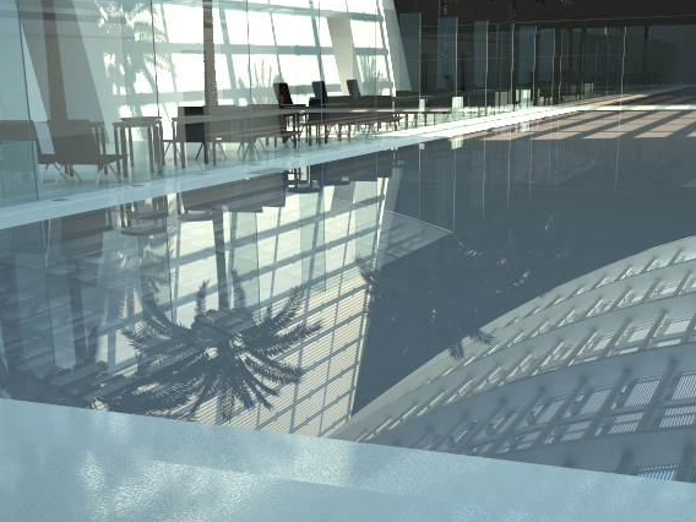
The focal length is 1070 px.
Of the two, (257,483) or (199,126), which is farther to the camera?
(199,126)

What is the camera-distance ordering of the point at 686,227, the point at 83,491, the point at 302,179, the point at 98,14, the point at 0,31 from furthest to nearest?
1. the point at 302,179
2. the point at 98,14
3. the point at 0,31
4. the point at 686,227
5. the point at 83,491

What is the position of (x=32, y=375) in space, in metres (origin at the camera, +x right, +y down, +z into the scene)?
(-1.63, 0.59, 5.44)

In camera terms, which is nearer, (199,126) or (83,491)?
(83,491)

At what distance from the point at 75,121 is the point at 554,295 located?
8.39 metres

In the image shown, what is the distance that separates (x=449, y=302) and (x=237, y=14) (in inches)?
455

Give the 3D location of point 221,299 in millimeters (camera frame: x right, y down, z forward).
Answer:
(-863, 265, 7276)

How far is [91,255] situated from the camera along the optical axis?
925 cm

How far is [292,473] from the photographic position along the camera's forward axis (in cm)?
393

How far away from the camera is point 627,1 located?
39875 mm

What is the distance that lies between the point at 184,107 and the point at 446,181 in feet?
13.7

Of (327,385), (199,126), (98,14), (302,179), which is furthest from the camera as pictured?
(199,126)

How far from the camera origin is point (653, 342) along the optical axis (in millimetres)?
5906

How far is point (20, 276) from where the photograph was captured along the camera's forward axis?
27.3 ft

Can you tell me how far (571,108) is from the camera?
3912 cm

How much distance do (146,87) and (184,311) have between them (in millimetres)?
8931

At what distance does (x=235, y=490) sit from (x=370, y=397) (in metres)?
1.36

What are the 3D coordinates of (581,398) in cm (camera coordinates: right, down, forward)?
(107, 63, 489)

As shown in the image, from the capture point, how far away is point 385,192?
1362 centimetres

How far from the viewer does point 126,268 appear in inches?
336

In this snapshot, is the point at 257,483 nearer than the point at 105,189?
Yes

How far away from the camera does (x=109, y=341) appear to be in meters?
6.15

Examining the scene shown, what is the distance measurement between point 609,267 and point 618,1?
34.0 metres
